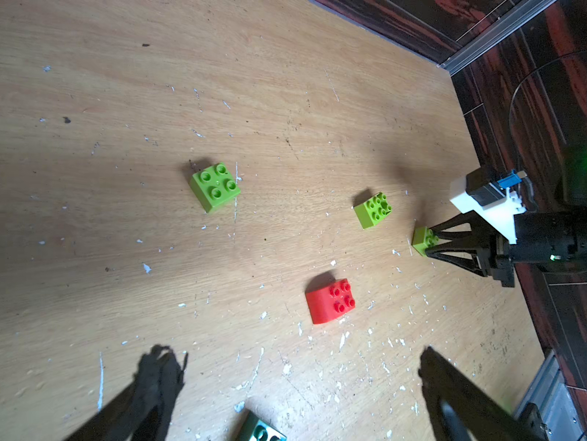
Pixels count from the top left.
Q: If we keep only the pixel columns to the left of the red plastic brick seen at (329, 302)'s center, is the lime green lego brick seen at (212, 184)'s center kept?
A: yes
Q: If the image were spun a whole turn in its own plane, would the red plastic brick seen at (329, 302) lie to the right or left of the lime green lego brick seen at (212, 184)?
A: right
